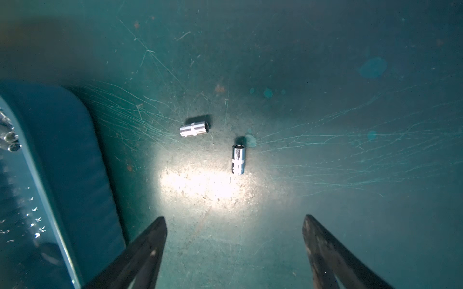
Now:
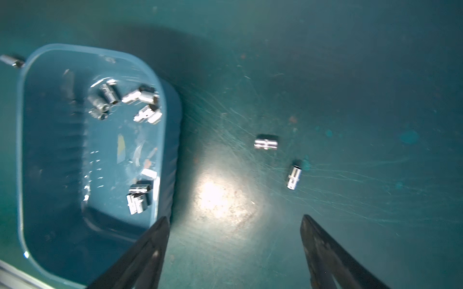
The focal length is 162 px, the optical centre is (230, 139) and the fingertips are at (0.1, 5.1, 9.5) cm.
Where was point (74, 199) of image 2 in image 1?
[23, 240]
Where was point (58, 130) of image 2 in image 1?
out of view
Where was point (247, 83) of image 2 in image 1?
[152, 59]
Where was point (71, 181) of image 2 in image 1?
[11, 224]
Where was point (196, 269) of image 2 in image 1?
[170, 279]
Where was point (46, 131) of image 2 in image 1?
out of view
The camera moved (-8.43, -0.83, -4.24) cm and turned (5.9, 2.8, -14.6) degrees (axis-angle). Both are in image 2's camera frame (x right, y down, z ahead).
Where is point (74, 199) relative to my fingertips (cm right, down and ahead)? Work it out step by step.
Same point in image 1: (23, 240)
Lens distortion: small
Without the rotation = (23, 240) rotated by (-5.9, -2.8, 14.6) degrees = (-37, 207)
Parallax in x = -37 - 74 = -111 px
Pixels from centre = -37 - 230 = -267 px
Depth = (focal length * move right - pixels from centre * move ahead) / parallax = (162 * (-8.43) - (-267) * (-4.24)) / (-111) = (-1365.66 - 1132.08) / (-111) = -2497.74 / (-111) = 22.5 cm
Right of the camera ~ -21.7 cm
Down from the camera ~ 7.7 cm
From the fingertips = (right, down, depth) - fingertips = (-21.7, 7.7, 22.5) - (0.1, 5.1, 9.5) = (-21.8, 2.6, 13.0) cm
Between the fingers? no
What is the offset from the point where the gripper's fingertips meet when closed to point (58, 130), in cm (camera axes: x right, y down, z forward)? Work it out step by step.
Same point in image 1: out of view, so can't triangulate
Depth ~ 20.2 cm
Right of the camera = (x - centre x) * depth / focal length = (58 - 230) * 20.2 / 162 = -21.4 cm
Down from the camera = (y - centre y) * depth / focal length = (130 - 139) * 20.2 / 162 = -1.1 cm
From the fingertips = (right, down, depth) - fingertips = (-21.4, -1.1, 20.2) - (0.1, 5.1, 9.5) = (-21.5, -6.2, 10.7) cm
Between the fingers? no
